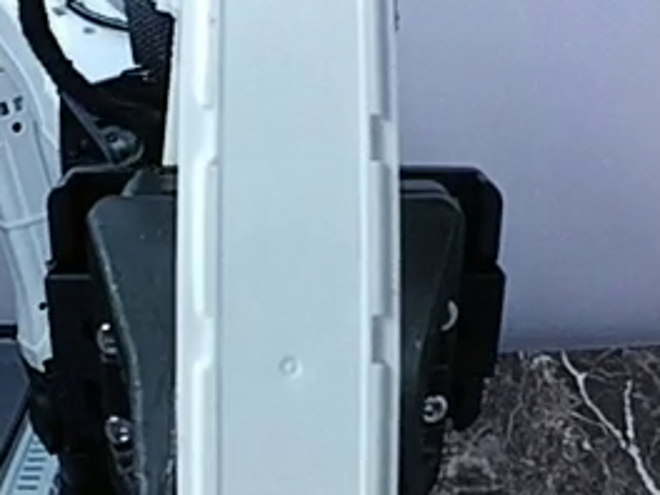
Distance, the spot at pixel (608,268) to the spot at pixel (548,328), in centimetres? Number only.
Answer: 8.6
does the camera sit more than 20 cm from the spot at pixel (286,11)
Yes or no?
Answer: no
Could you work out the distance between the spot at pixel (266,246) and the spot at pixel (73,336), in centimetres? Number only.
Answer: 9.6
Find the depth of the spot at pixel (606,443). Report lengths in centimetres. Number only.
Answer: 67.5
